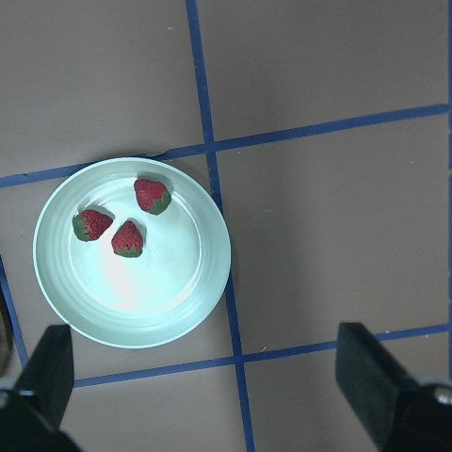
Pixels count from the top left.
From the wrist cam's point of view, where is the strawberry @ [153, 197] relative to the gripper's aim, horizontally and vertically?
Left: 3.5 cm, up: 1.2 cm
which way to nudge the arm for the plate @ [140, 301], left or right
Left
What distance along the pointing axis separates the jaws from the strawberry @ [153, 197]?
25.4 cm
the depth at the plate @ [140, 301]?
46.9 cm
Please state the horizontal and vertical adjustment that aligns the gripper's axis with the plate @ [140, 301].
Left: 5.2 cm, down: 10.6 cm
